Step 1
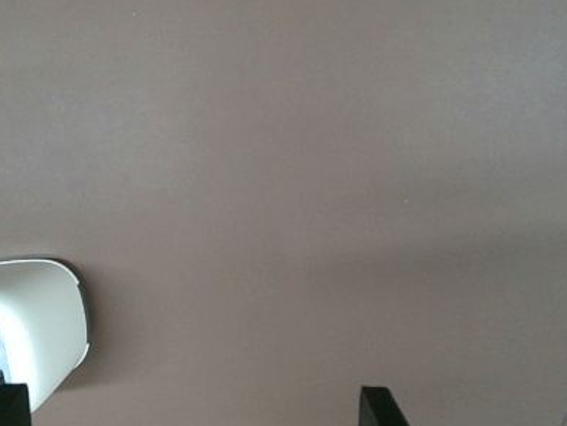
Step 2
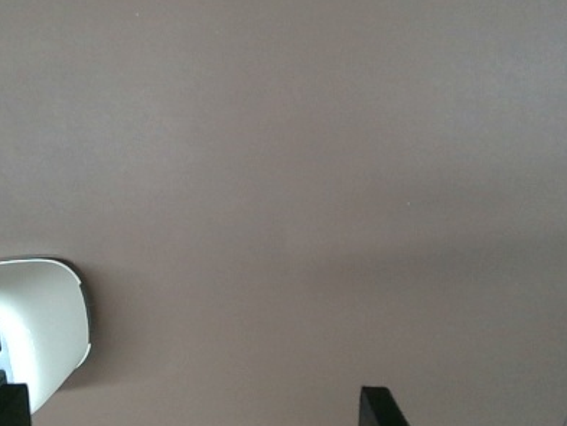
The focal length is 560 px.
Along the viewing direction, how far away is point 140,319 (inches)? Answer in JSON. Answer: {"estimate_in": 24.7}
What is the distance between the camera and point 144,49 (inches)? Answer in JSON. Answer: {"estimate_in": 23.8}
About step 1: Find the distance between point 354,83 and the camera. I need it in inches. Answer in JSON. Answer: {"estimate_in": 24.5}
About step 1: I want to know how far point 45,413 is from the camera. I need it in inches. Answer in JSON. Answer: {"estimate_in": 24.7}
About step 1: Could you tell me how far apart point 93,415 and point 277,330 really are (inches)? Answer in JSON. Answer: {"estimate_in": 9.3}
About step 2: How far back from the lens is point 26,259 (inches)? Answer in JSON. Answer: {"estimate_in": 24.1}
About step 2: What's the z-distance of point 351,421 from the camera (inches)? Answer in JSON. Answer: {"estimate_in": 25.6}
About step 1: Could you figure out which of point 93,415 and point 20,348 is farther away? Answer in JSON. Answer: {"estimate": "point 93,415"}
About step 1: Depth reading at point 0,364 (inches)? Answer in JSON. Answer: {"estimate_in": 18.6}
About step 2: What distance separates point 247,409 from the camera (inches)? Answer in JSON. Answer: {"estimate_in": 25.3}
